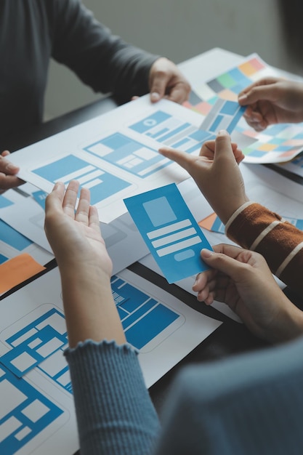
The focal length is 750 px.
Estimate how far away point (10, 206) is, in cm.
120.8
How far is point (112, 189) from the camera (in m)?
1.12
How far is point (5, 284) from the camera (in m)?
1.06
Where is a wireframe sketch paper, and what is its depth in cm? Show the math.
Location: (122, 150)
Edges: (24, 179), (237, 118)
Apparent size = sqrt((237 - 24)^2 + (179 - 118)^2) = 222 px
Physical size: about 36.0 cm
Distance = focal length * physical size / apparent size = 750 * 36.0 / 222 = 121.6 cm
